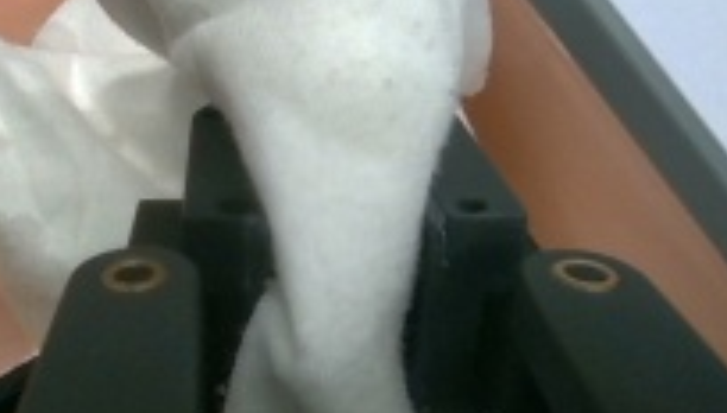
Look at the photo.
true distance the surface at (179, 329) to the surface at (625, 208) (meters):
0.112
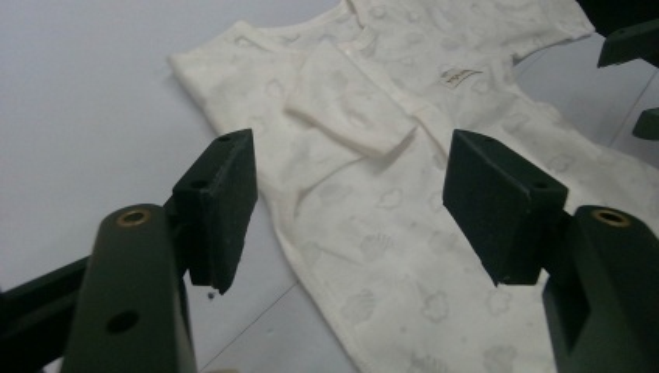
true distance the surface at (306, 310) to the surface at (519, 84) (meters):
0.265
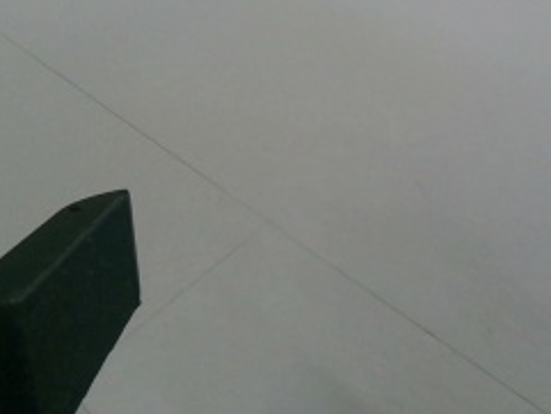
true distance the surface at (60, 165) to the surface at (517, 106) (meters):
0.228
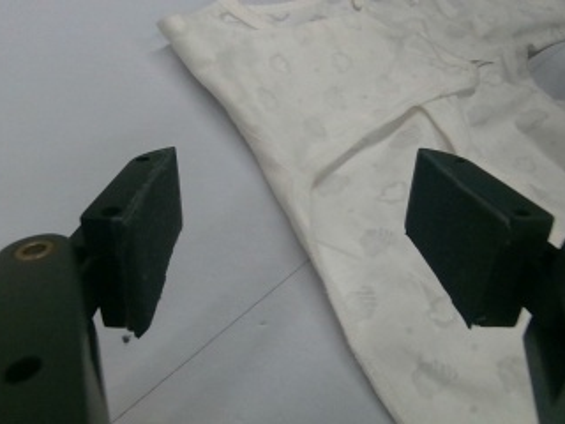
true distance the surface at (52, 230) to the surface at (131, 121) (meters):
0.071
